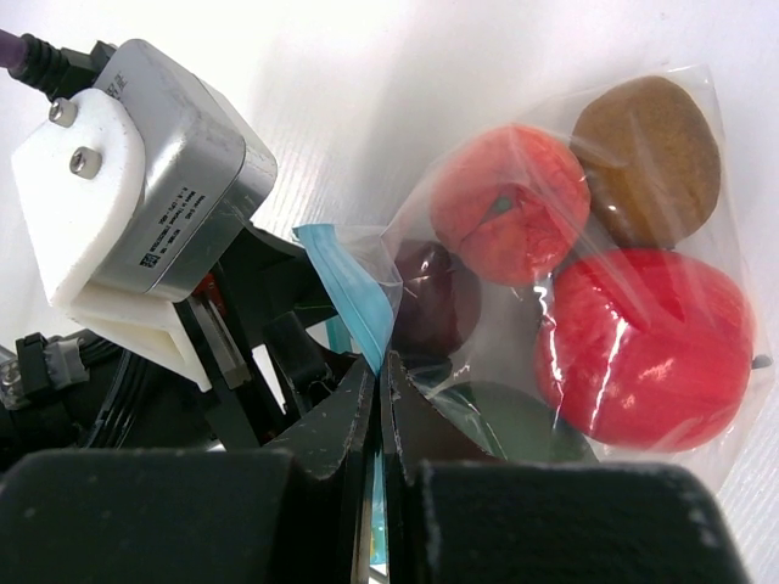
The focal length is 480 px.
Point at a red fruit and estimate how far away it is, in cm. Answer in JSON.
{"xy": [648, 333], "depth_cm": 16.9}
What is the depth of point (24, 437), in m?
0.133
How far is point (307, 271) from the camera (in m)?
0.217
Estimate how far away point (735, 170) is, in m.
0.210
